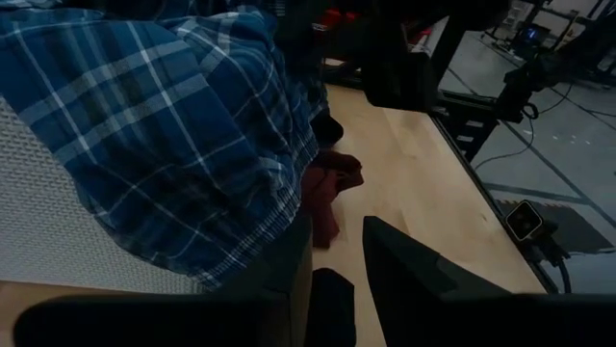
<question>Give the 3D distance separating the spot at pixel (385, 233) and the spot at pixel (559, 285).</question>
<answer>43.0 cm</answer>
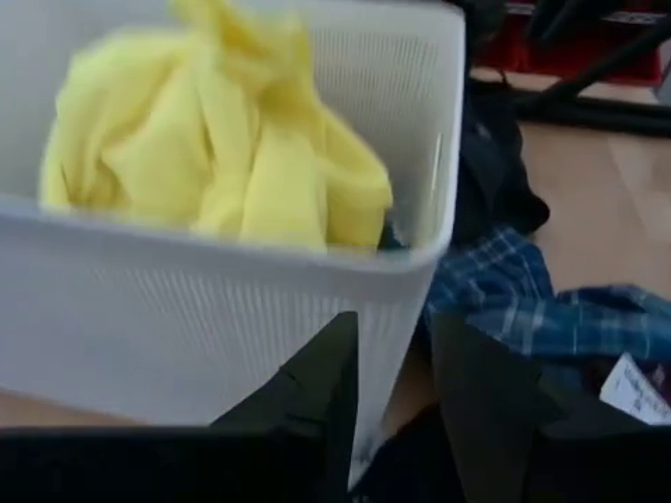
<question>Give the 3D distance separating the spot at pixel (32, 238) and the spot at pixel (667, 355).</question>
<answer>30.3 cm</answer>
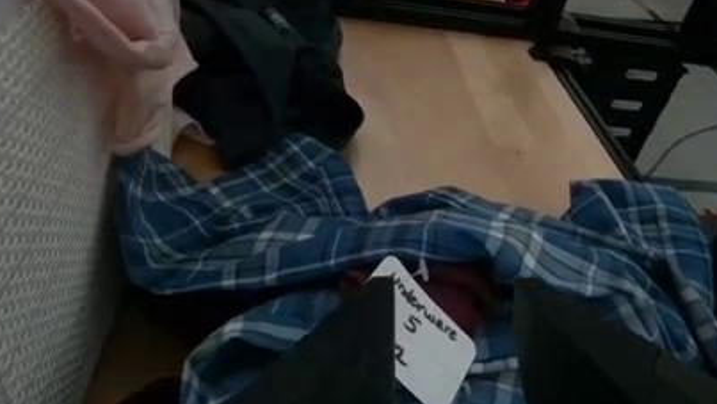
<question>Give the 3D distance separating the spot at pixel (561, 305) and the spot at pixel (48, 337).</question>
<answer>19.8 cm</answer>
